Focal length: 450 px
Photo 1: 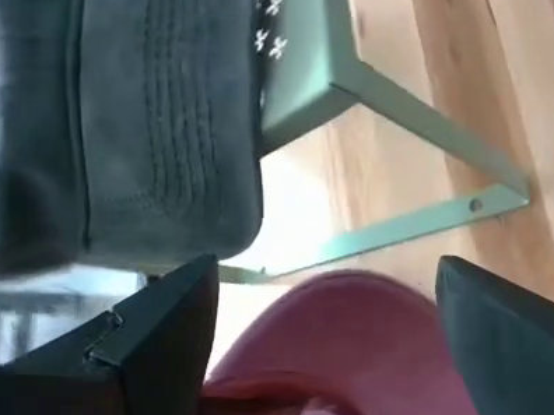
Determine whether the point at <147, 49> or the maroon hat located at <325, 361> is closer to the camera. The point at <147, 49>.
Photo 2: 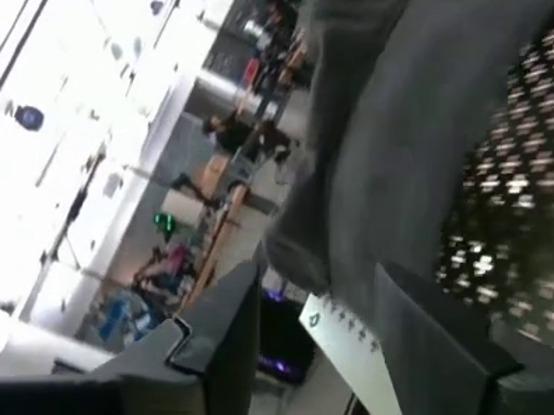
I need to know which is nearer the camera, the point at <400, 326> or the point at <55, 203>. The point at <400, 326>.
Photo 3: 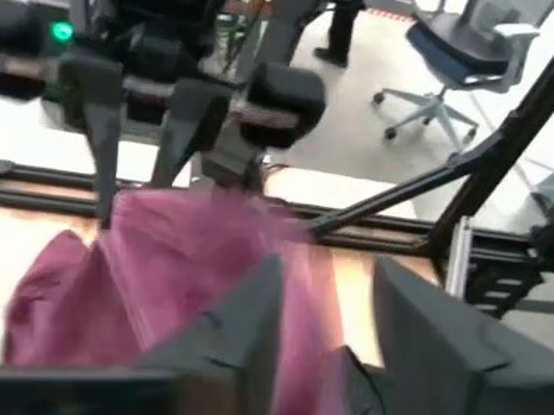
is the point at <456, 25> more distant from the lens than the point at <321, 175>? Yes.
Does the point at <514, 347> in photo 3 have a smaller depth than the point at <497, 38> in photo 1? Yes.
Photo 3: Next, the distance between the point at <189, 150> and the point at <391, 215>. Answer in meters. 0.631 m.
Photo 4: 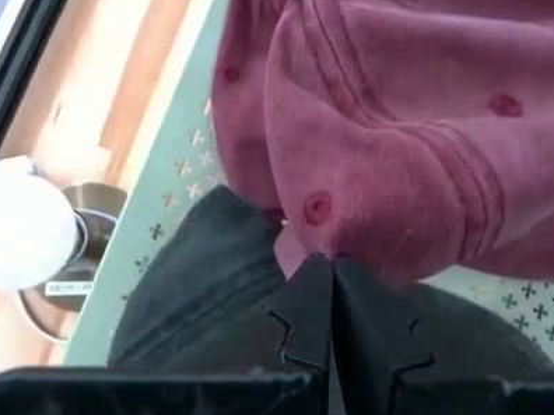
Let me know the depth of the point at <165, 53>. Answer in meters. 0.379 m.
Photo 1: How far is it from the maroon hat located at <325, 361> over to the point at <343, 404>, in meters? 0.026 m.
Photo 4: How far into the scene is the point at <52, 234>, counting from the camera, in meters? 0.227 m.
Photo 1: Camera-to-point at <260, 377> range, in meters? 0.274 m.
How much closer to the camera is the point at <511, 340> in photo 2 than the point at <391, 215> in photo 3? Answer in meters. 0.748 m.
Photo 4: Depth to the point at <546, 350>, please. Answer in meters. 0.209 m.
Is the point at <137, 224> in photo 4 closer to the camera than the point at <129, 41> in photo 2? Yes.
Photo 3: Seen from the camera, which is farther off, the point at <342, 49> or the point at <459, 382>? The point at <342, 49>.
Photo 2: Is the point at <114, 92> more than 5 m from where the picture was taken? No.
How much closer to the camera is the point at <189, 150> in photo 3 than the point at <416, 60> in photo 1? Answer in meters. 0.048 m.
